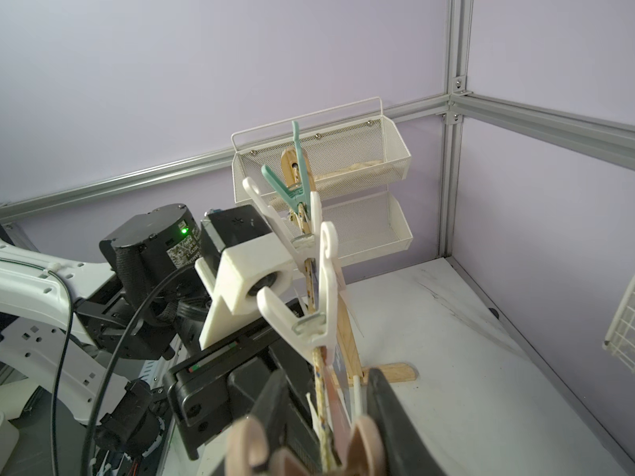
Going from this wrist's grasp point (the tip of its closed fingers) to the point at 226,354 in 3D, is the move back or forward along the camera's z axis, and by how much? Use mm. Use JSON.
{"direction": "forward", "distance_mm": 72}

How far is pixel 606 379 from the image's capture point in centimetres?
39.3

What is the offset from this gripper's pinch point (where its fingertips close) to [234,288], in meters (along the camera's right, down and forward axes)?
(-0.042, -0.027, 0.031)

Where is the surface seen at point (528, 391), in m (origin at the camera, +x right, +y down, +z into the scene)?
(0.369, 0.250, 0.462)

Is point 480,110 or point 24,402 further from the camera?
point 24,402

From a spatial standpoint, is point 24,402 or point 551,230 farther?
point 24,402

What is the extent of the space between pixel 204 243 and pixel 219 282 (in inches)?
0.84

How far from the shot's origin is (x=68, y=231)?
2.053 feet

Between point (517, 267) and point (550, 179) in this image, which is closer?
point (550, 179)

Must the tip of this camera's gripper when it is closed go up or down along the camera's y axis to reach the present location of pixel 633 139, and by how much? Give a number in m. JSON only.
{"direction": "up", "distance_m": 0.147}

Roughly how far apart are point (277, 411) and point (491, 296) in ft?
2.318

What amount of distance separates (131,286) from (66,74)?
0.515 meters

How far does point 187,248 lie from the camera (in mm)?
213

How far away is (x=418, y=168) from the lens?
65.8 cm

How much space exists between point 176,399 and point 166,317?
0.086 m

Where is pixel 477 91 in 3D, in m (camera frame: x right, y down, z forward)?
(0.323, -0.277, 0.524)

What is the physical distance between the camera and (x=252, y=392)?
0.152 m

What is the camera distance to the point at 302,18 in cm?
48.0

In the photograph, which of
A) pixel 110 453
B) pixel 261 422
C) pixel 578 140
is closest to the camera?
pixel 261 422

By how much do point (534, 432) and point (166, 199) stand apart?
2.637 ft

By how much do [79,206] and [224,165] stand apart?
33.5cm

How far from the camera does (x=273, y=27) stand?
0.482 meters

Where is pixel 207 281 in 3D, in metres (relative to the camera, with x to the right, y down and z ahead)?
(-0.061, 0.023, 0.152)

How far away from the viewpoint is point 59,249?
646mm

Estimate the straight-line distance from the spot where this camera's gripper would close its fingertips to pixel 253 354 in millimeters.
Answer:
86

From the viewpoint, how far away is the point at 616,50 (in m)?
0.287

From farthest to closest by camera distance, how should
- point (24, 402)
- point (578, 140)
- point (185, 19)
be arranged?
1. point (24, 402)
2. point (185, 19)
3. point (578, 140)
